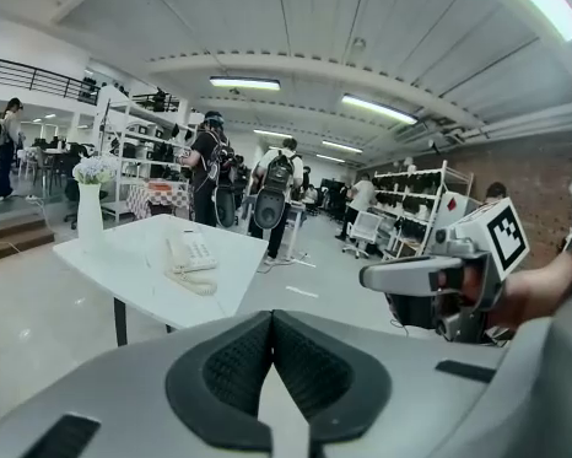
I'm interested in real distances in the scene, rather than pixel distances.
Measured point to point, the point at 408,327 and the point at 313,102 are 4.20 metres apart.
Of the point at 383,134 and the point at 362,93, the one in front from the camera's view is the point at 362,93.
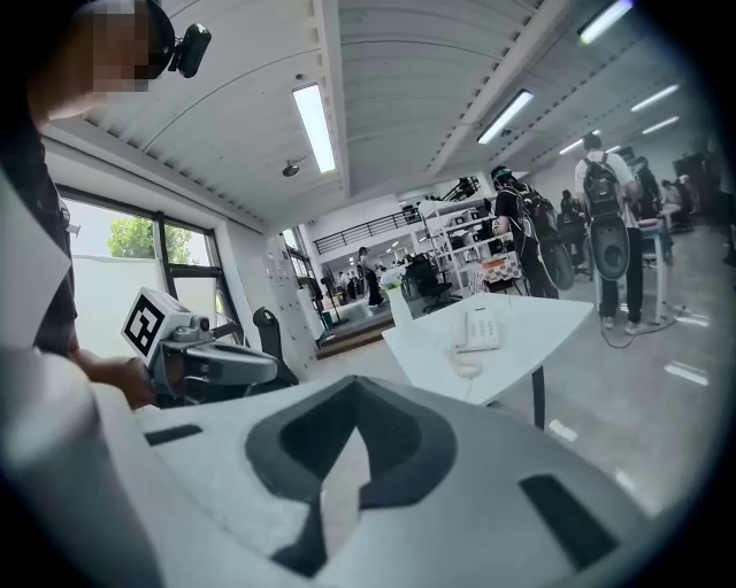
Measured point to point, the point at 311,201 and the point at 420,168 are 2.39 metres apart.
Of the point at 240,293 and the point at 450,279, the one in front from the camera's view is the point at 240,293.
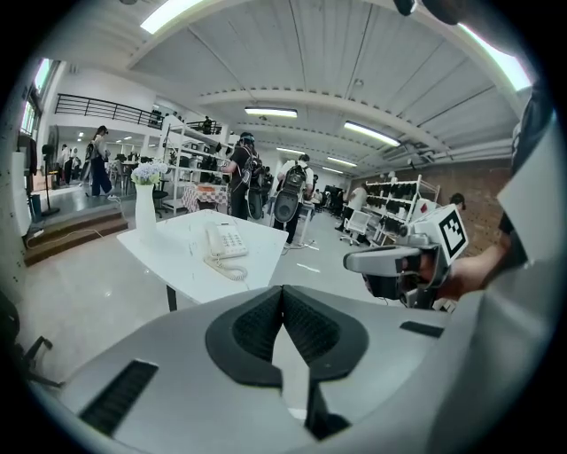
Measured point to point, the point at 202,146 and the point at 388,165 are 5.65 metres apart.
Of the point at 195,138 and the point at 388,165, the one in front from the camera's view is the point at 195,138.
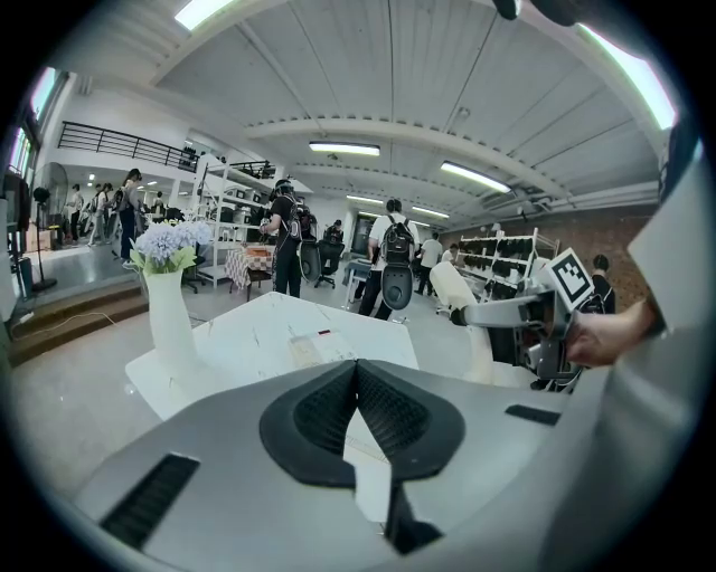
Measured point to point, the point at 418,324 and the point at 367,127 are 3.08 metres apart.
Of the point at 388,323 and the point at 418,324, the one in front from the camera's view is the point at 388,323.
